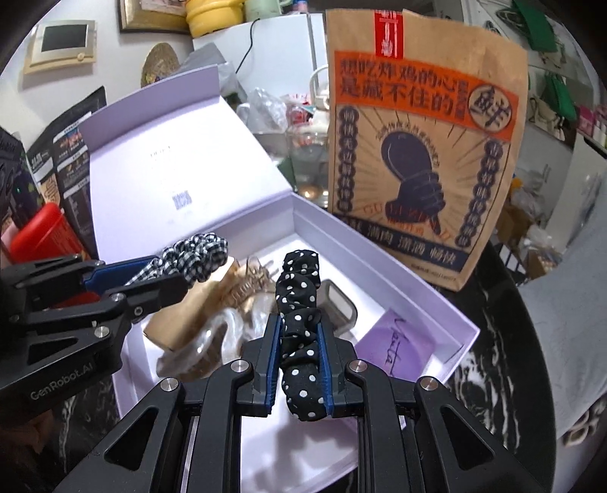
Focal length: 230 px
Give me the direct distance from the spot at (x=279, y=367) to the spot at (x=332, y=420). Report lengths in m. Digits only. 0.079
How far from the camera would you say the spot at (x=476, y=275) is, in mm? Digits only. 206
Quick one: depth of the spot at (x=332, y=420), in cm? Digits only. 13.3
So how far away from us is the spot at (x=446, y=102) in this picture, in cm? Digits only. 10.6
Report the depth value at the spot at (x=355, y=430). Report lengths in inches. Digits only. 4.9
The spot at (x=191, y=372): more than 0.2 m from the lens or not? No.
